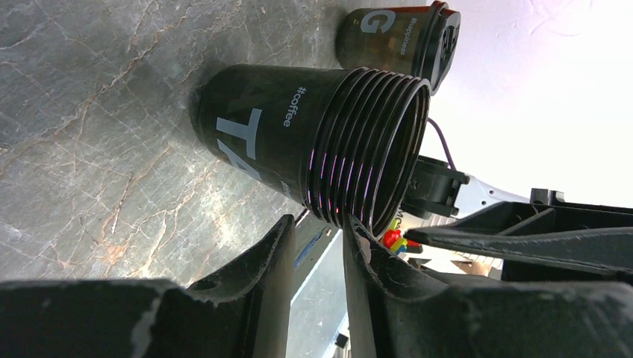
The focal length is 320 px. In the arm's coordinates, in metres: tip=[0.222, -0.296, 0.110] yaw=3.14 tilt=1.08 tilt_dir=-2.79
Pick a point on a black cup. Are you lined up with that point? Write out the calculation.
Black cup: at (317, 130)
Where the gripper would land if it went straight down: (167, 165)
Gap right in the picture ≈ 0.016 m
Gap up in the picture ≈ 0.036 m
Picture right, in the arm's axes = (cos(yaw), sin(yaw)) = (cos(3.14), sin(3.14)) = (-1.000, 0.002)
Picture up, in the arm's axes = (-sin(yaw), cos(yaw)) = (-0.002, -1.000)
Move = gap right × picture right + gap up × picture up = 0.016 × (-1.000, 0.002) + 0.036 × (-0.002, -1.000) = (-0.016, -0.036) m
Target = tip + move = (0.222, -0.296) + (-0.016, -0.036) = (0.206, -0.332) m
Distance to move = √((-0.016)² + (-0.036)²) = 0.039 m
Lined up (within 0.02 m)? 0.039 ≥ 0.02, so no
